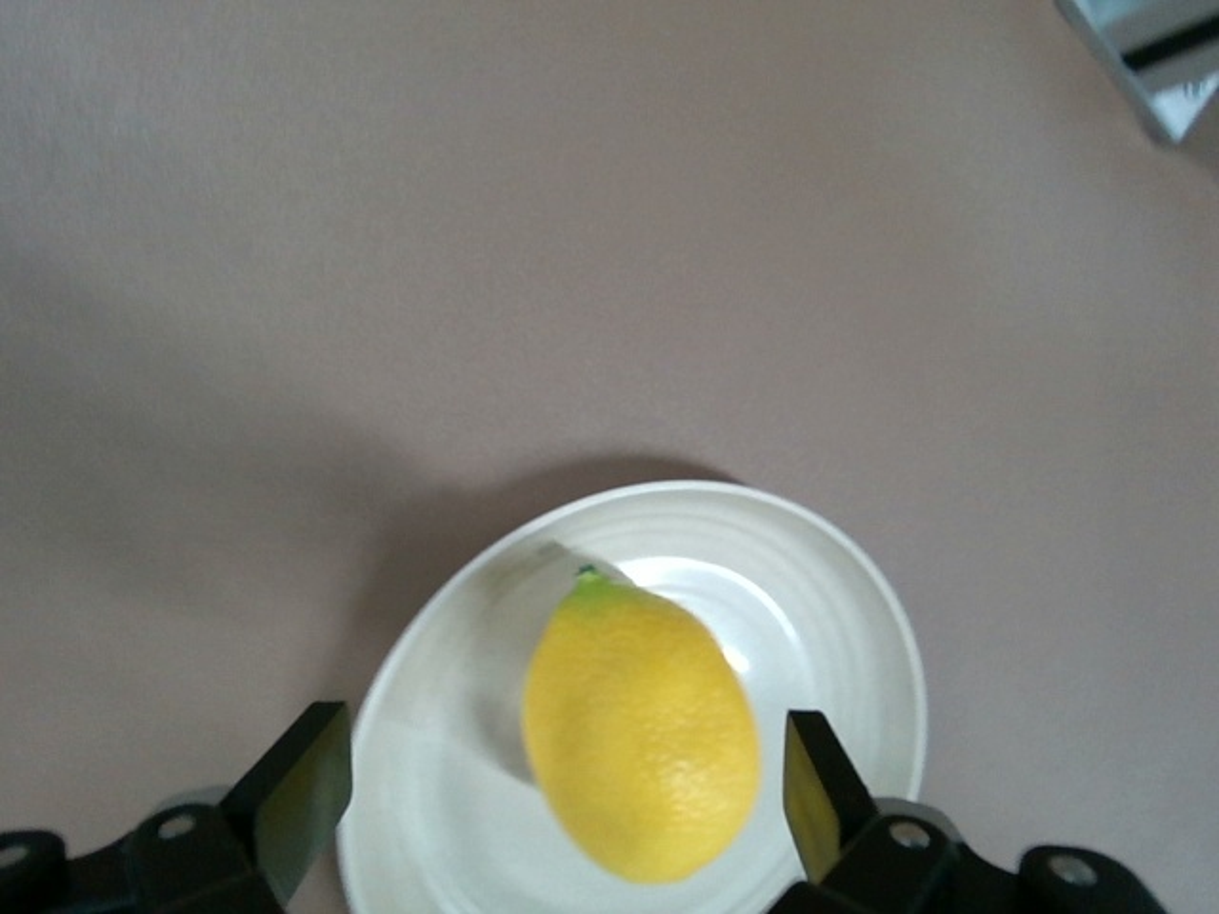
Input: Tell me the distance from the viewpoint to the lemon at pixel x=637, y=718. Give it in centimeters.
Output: 17.7
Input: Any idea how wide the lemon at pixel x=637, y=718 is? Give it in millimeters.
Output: 65
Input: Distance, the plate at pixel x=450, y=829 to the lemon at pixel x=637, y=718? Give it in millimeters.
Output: 91
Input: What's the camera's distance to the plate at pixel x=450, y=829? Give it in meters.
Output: 0.226
